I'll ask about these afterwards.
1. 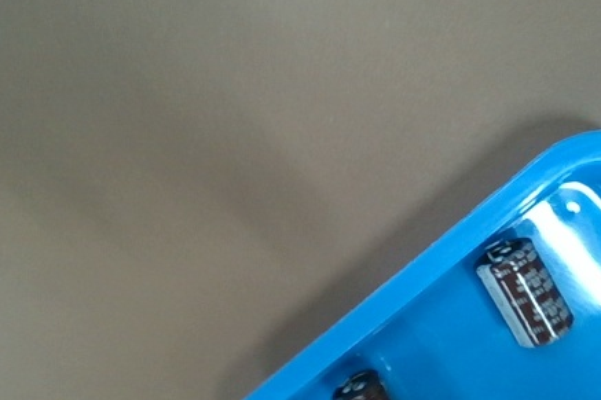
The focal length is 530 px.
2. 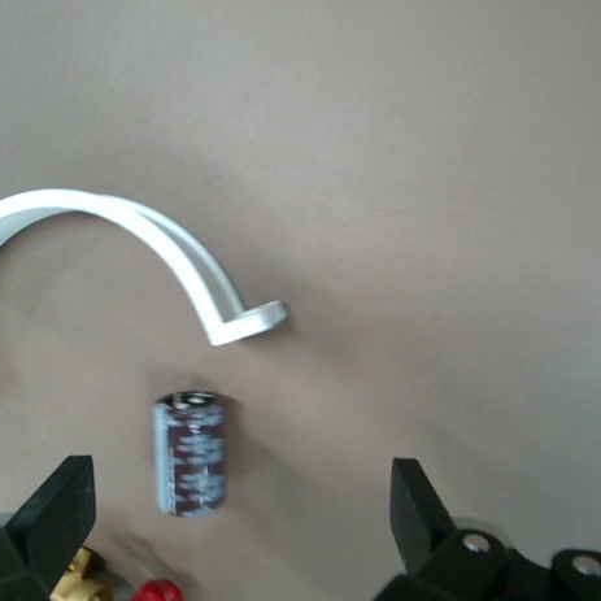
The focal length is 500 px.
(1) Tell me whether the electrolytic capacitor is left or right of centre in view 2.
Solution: left
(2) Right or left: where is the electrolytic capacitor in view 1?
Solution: right
